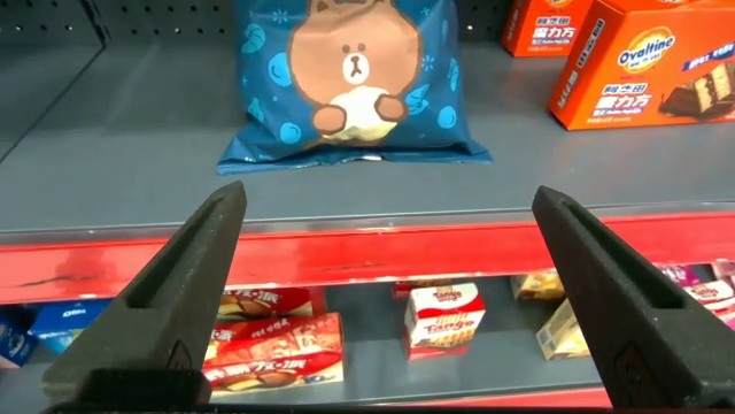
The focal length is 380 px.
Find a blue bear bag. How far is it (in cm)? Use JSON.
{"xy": [350, 73], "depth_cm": 24.5}
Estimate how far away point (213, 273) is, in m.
0.095
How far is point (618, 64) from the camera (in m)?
0.288
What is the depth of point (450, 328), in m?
0.531
